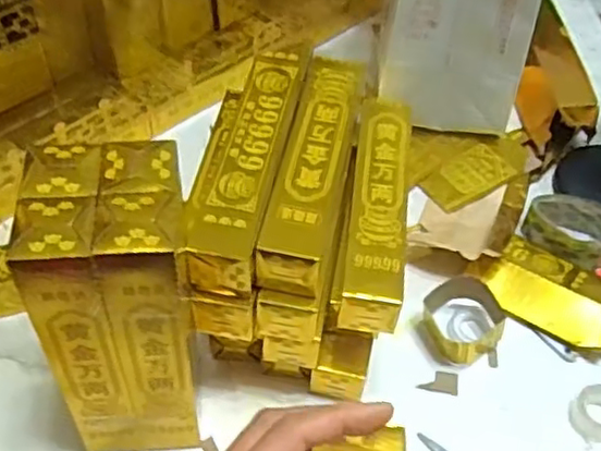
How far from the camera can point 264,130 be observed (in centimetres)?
53.0

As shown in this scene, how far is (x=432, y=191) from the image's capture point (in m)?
0.73

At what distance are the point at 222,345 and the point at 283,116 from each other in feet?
0.63

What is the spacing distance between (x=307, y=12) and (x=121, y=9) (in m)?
0.22

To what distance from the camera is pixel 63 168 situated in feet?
1.33

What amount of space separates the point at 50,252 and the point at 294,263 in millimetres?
156

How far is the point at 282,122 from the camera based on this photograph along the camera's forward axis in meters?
0.54

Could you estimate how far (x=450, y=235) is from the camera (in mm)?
663

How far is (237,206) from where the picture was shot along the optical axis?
1.582 ft

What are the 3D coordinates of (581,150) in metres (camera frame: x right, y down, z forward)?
(0.291, -0.076, 0.746)

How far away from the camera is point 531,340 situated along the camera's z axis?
61.0cm

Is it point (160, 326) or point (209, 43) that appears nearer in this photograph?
point (160, 326)

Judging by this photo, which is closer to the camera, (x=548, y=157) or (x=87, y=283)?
(x=87, y=283)

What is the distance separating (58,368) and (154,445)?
0.13m

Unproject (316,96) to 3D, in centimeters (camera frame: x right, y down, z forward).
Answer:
(1.2, -9.6, 55.4)

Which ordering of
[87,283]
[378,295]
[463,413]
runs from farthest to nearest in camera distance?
[463,413]
[378,295]
[87,283]

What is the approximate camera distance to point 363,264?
19.83 inches

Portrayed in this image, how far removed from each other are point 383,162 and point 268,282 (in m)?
0.15

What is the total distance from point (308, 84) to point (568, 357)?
314mm

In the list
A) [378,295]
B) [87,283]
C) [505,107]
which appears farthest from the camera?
[505,107]

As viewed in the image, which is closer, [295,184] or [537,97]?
[295,184]

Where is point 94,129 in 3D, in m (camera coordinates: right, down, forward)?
(-0.198, -0.091, 0.703)

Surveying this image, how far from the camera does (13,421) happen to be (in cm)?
56.1
